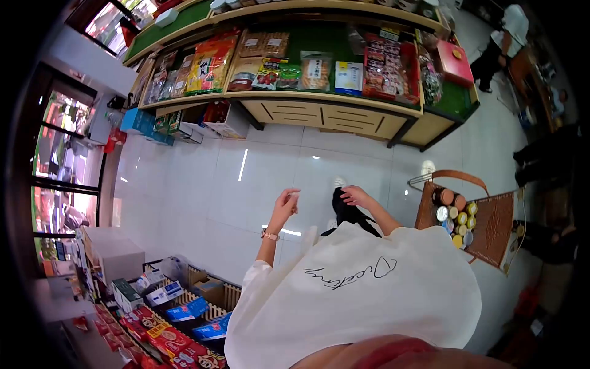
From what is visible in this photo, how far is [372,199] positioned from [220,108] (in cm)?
144.9

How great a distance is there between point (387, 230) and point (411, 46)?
41.47 inches

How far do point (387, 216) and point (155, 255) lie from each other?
7.709ft

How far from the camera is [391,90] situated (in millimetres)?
819

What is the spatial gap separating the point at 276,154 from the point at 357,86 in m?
0.897

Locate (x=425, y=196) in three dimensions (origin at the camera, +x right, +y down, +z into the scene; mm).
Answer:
(775, 68, 971)

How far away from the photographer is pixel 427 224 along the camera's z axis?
0.960 metres

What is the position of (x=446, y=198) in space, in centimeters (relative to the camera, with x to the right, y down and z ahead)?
(85.6, 7.8, 84.9)

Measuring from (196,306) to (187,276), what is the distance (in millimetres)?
604

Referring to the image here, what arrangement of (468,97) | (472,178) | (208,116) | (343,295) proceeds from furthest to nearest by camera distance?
(208,116)
(468,97)
(472,178)
(343,295)

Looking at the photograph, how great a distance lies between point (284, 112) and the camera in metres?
1.270

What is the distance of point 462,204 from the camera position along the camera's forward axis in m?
0.800

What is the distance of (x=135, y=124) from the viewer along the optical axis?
1235 millimetres

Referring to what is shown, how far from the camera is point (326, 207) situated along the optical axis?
145.7 centimetres

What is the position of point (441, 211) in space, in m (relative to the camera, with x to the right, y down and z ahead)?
(0.821, 0.154, 0.852)

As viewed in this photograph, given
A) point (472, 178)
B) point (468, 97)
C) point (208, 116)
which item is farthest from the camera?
point (208, 116)

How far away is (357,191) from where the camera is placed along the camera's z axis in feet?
2.092

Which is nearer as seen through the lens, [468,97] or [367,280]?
[367,280]

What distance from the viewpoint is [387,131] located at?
1203 millimetres

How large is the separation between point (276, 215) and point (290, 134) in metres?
1.205

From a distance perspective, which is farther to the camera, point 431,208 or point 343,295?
point 431,208

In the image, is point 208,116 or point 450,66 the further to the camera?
point 208,116

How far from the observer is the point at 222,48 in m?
1.001
